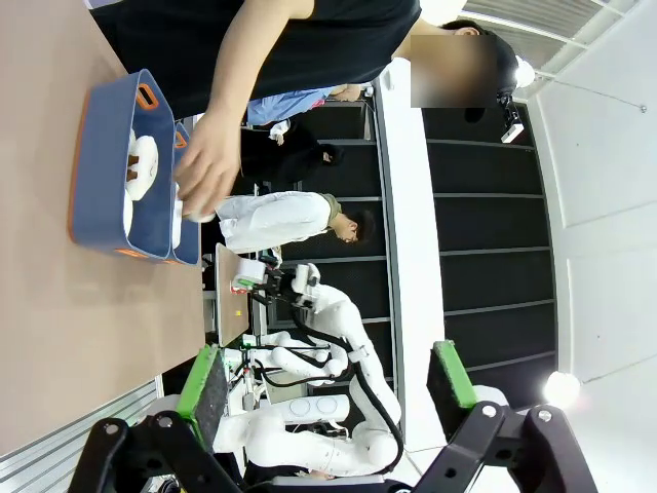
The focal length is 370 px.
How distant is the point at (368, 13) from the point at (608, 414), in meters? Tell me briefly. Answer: 3.91 m or so.
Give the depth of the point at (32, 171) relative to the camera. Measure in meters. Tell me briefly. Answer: Estimated at 0.33 m.
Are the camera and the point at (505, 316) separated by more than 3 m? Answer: Yes.
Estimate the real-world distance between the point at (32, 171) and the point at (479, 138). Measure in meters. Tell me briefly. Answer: Around 4.67 m.
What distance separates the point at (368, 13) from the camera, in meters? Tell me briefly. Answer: 0.62 m from the camera.
